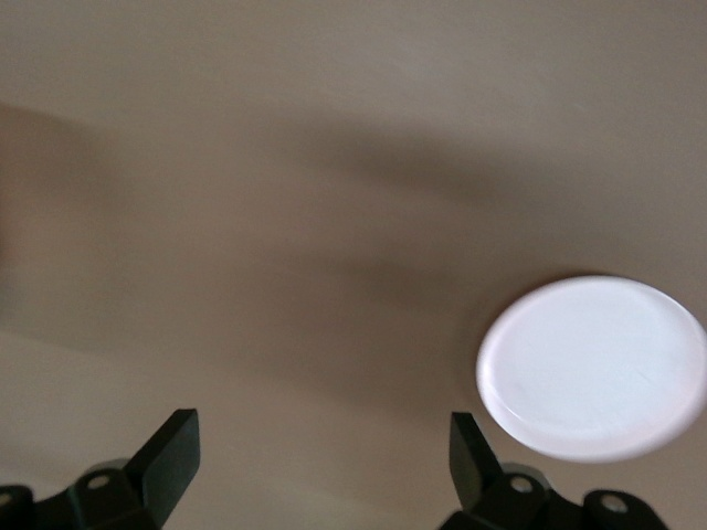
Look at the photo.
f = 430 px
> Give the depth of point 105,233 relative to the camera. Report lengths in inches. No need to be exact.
Close to 17 inches.
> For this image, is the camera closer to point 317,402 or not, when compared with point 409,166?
no
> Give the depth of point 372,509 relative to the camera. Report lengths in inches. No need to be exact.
I'd estimate 19 inches.
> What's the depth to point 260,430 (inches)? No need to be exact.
The depth is 19 inches.
